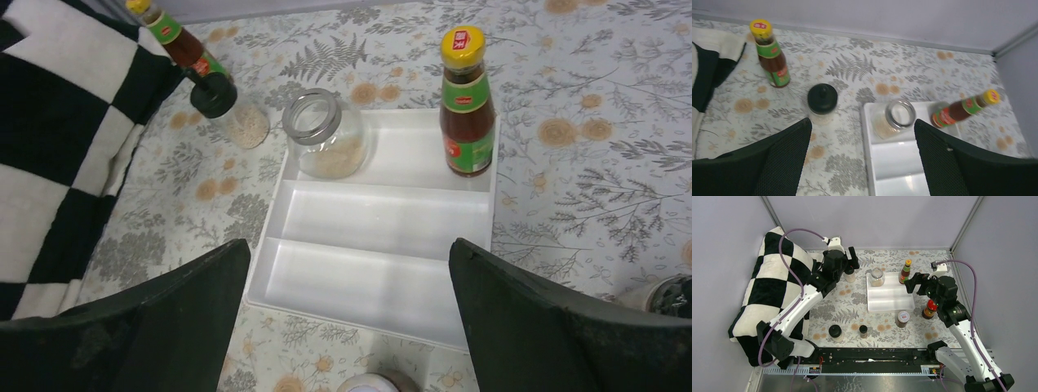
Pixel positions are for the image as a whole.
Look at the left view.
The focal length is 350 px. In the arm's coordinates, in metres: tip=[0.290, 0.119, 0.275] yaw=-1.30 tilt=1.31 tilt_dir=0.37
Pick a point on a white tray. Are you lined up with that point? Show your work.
White tray: pixel (376, 213)
Where the gripper would land if lowered straight down: (433, 312)
Error right in the image ≈ -0.058 m
Error up in the image ≈ 0.122 m
Image right, in the arm's axes = (cos(yaw), sin(yaw)) = (cos(-1.30), sin(-1.30)) = (0.267, -0.964)
Image up, in the arm's axes = (-sin(yaw), cos(yaw)) = (0.964, 0.267)
Move = error right × image right + error up × image up = -0.058 × (0.267, -0.964) + 0.122 × (0.964, 0.267) = (0.102, 0.088) m
New position = tip + move = (0.290, 0.119) + (0.102, 0.088) = (0.392, 0.207) m
Length of the move = √(0.102² + 0.088²) = 0.135 m
Lined up (within 0.02 m)? 0.135 ≥ 0.02, so no
